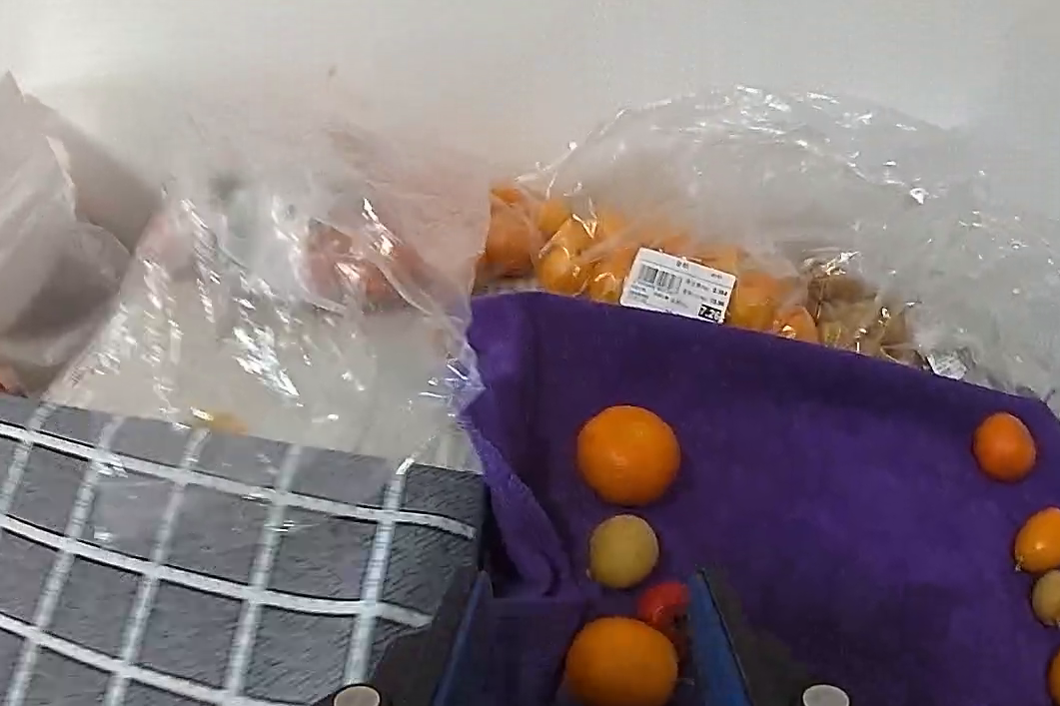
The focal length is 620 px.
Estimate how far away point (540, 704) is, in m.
0.165
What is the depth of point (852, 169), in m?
0.297
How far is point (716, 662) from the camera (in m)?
0.094
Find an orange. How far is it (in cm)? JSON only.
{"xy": [629, 453], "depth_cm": 22.5}
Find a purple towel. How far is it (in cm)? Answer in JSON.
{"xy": [829, 485], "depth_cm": 26.9}
